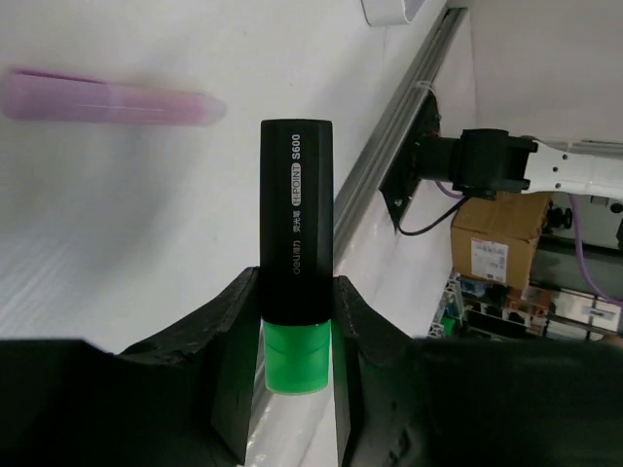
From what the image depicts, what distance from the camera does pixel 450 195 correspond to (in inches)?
29.18

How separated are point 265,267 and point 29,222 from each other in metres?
0.134

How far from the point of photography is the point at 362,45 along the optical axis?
40.3 centimetres

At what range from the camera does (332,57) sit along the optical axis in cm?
36.4

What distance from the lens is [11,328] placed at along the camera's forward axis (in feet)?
0.620

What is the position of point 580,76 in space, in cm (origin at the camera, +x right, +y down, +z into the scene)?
(45.6, -27.2, 64.0)

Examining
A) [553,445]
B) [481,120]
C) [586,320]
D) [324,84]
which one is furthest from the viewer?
[586,320]

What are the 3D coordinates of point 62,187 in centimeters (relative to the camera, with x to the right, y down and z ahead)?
(-12.8, -2.6, 19.5)

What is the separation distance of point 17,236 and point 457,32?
25.82 inches

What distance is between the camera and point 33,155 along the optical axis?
0.182 m

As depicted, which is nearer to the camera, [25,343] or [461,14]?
[25,343]

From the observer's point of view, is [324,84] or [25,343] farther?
[324,84]

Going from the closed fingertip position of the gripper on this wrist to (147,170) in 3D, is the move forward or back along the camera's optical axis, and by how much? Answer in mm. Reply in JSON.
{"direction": "forward", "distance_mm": 83}

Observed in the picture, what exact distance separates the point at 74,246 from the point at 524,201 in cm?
82.7

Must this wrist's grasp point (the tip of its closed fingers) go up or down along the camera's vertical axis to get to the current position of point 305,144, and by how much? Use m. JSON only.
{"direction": "up", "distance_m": 0.047}

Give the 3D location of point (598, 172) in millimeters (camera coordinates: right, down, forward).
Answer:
(350, -79, 462)

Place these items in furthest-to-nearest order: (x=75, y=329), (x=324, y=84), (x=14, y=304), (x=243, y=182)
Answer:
1. (x=324, y=84)
2. (x=243, y=182)
3. (x=75, y=329)
4. (x=14, y=304)

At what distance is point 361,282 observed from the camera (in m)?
0.510

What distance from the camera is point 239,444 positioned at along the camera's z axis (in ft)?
0.311

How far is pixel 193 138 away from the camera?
0.836 feet

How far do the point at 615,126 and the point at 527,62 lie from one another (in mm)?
202

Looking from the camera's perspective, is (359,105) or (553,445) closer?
(553,445)

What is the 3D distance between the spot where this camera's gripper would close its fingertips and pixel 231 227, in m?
0.163

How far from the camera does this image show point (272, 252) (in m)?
0.133

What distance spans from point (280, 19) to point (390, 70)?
0.210 metres

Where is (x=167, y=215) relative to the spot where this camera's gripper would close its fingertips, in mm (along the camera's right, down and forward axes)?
(-88, -31, 101)

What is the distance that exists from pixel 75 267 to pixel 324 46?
278 mm
